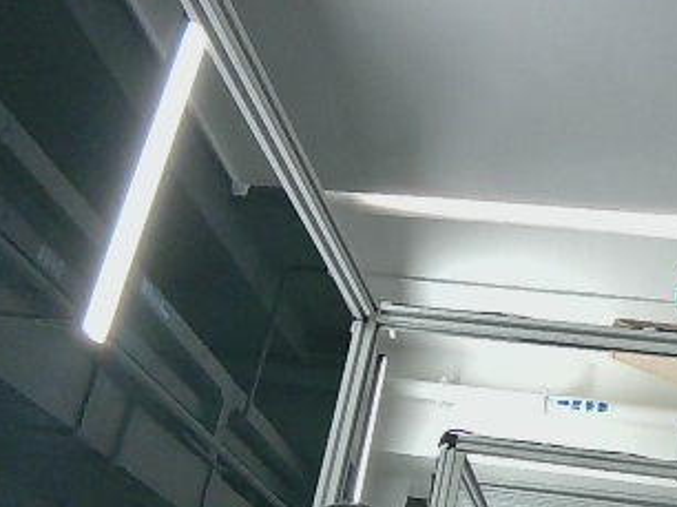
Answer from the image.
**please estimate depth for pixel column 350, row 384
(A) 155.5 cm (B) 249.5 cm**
A

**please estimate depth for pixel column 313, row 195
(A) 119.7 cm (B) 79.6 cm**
A

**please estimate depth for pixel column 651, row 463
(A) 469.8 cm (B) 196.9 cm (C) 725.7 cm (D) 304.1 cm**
B

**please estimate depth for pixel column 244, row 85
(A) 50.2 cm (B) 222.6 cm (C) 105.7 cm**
C

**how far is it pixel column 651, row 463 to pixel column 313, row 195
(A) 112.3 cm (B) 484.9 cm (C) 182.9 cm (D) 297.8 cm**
A

